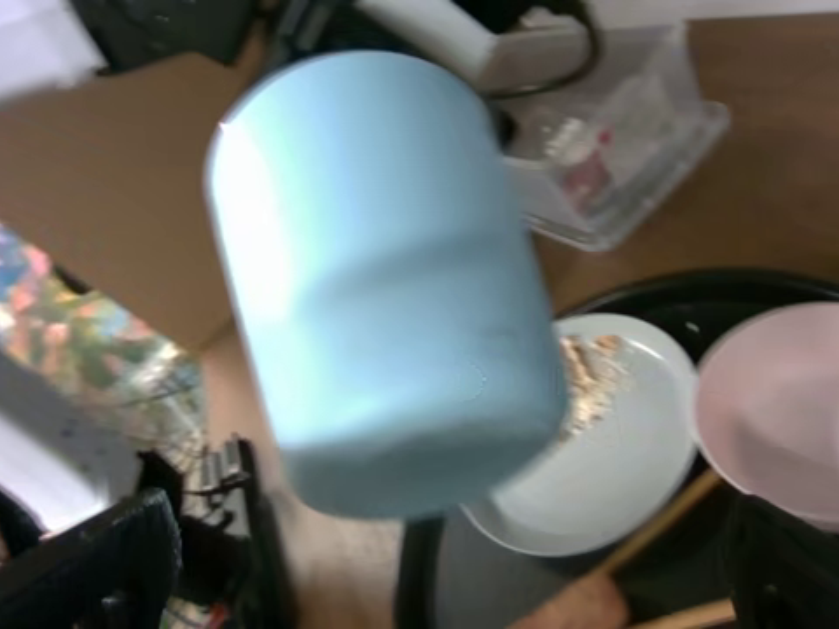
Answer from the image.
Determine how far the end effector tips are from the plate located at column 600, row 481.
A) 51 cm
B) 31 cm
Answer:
B)
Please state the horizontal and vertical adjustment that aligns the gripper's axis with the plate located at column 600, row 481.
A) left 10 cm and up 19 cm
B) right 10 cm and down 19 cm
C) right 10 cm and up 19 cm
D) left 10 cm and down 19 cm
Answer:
B)
